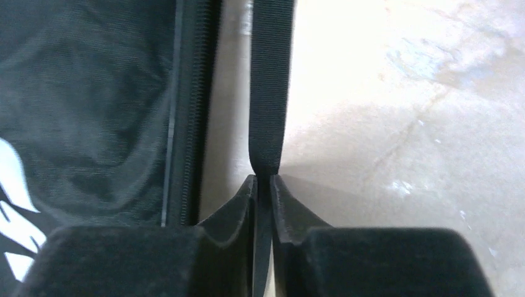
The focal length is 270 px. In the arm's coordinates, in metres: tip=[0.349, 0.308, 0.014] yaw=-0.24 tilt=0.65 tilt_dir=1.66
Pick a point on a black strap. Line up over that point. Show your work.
Black strap: at (267, 161)
Going straight down, the gripper lands at: (266, 177)
Gap right in the picture ≈ 0.001 m
Gap up in the picture ≈ 0.010 m
Picture right, in the arm's axes = (cos(yaw), sin(yaw)) = (cos(-0.24), sin(-0.24)) = (0.971, -0.238)
Picture up, in the arm's axes = (-sin(yaw), cos(yaw)) = (0.238, 0.971)
Move = gap right × picture right + gap up × picture up = 0.001 × (0.971, -0.238) + 0.010 × (0.238, 0.971) = (0.003, 0.009) m
Target = tip + move = (0.349, 0.308) + (0.003, 0.009) = (0.352, 0.317) m
Length of the move = √(0.003² + 0.009²) = 0.009 m
Already lined up (within 0.02 m)? 0.009 < 0.02, so yes
